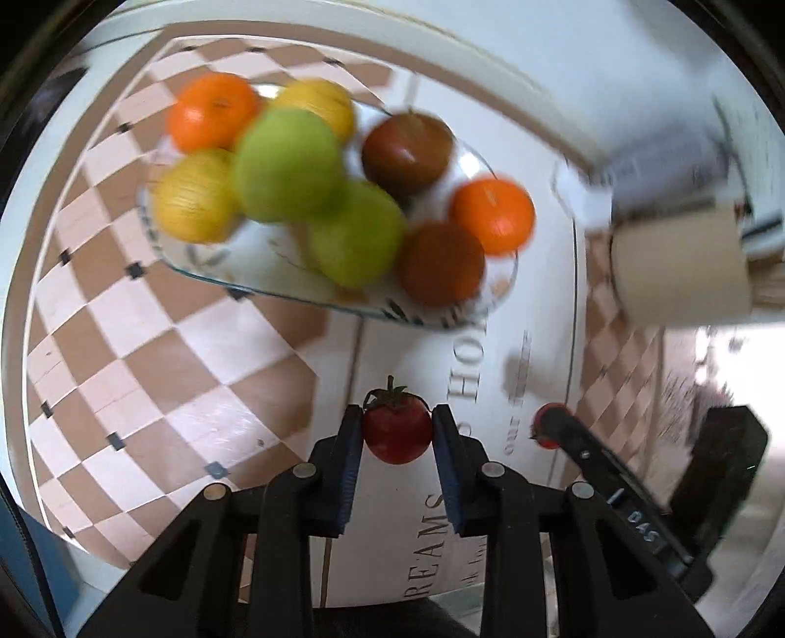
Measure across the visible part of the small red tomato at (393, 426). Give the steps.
Actual size: about 3.0 cm
Opposite edges: (373, 454), (417, 395)
Apparent size = sqrt((417 - 373)^2 + (454 - 395)^2) = 74 px
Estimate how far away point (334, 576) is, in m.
0.18
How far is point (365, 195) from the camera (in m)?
0.14
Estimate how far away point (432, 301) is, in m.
0.17
